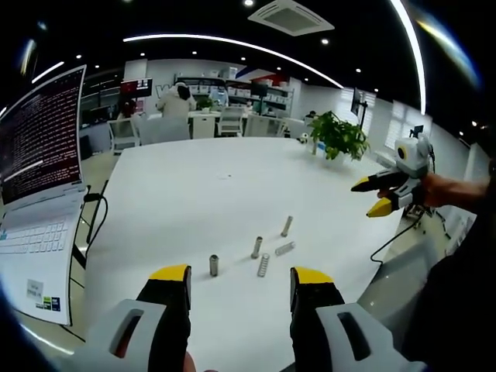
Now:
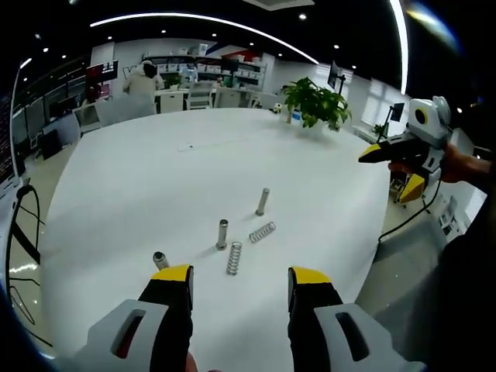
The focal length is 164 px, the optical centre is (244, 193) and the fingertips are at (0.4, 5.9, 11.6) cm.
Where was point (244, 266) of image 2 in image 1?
[270, 273]
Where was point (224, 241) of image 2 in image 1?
[257, 252]
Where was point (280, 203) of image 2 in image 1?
[302, 228]
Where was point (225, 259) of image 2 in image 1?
[256, 266]
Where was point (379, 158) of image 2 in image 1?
[368, 188]
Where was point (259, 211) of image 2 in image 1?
[283, 233]
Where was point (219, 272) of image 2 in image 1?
[251, 276]
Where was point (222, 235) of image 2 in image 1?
[256, 248]
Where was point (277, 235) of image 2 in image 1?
[296, 252]
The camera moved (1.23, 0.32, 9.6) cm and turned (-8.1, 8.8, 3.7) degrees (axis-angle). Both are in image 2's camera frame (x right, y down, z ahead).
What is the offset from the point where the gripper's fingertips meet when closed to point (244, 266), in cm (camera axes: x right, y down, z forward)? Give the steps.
Same point in image 1: (270, 273)
Lens distortion: too large to triangulate
Estimated depth ≈ 22.4 cm
Right of the camera ≈ 0.1 cm
Down from the camera ≈ 10.7 cm
Offset = (right, down, depth) - fingertips = (0.1, 10.7, 22.4) - (0.4, 5.9, 11.6) = (-0.3, 4.8, 10.8) cm
Between the fingers? no
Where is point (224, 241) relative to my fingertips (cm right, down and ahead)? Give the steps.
Same point in image 1: (257, 252)
Lens distortion: too large to triangulate
Estimated depth ≈ 23.1 cm
Right of the camera ≈ -2.9 cm
Down from the camera ≈ 7.0 cm
Offset = (right, down, depth) - fingertips = (-2.9, 7.0, 23.1) - (0.4, 5.9, 11.6) = (-3.3, 1.1, 11.5) cm
Between the fingers? no
